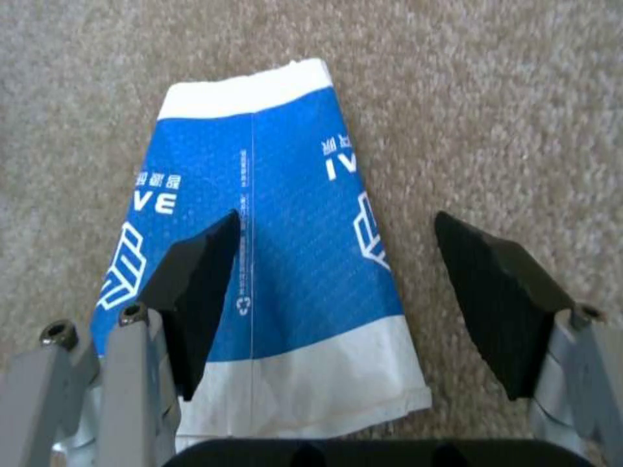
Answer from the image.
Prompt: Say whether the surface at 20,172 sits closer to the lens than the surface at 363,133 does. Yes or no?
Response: no

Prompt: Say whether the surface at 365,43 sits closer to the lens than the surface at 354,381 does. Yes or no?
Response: no

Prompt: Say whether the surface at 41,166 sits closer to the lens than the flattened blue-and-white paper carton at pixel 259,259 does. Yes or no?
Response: no

